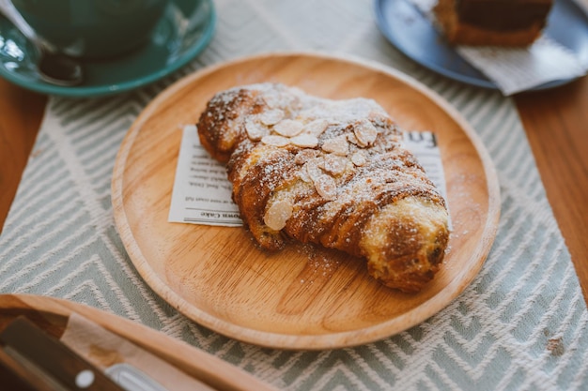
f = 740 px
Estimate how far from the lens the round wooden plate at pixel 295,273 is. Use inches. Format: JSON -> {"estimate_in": 17.2}
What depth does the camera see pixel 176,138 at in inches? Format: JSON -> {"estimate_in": 20.0}
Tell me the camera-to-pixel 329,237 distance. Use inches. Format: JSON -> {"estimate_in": 16.8}
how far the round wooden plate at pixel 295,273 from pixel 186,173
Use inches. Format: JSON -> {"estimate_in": 4.1}
